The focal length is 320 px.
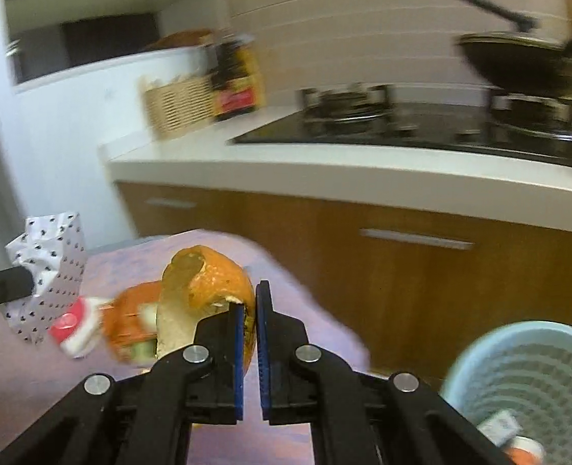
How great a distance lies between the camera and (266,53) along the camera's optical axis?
94.0 centimetres

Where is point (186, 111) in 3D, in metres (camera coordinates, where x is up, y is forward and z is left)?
(0.324, 0.767, 0.261)

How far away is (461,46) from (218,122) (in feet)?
2.245

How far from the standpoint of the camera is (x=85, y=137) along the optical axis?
0.610 metres

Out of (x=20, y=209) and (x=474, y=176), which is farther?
(x=20, y=209)

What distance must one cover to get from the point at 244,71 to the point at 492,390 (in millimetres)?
1019

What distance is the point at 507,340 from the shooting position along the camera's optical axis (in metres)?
0.300

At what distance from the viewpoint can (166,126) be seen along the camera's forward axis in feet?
2.383

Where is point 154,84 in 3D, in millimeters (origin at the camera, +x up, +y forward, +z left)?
(393, 715, 342)

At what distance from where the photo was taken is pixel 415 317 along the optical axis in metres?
0.458

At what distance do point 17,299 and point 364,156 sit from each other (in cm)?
39.9

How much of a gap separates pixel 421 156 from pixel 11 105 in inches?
29.83

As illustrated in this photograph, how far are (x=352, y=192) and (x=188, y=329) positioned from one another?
31.8cm

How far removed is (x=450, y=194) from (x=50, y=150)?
2.465 ft

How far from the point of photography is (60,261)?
150mm

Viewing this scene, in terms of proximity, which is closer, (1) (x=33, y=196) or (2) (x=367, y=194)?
(2) (x=367, y=194)

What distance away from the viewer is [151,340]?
11.53 inches

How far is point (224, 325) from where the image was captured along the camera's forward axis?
0.092 meters

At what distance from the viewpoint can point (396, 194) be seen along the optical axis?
0.363m

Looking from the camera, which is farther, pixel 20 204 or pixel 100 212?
pixel 100 212

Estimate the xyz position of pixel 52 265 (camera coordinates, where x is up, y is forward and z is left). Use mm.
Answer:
(-21, 146, 136)

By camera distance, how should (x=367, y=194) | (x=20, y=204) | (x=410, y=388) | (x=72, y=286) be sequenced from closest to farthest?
(x=410, y=388) < (x=72, y=286) < (x=367, y=194) < (x=20, y=204)

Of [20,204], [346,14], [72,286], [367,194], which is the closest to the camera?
[72,286]
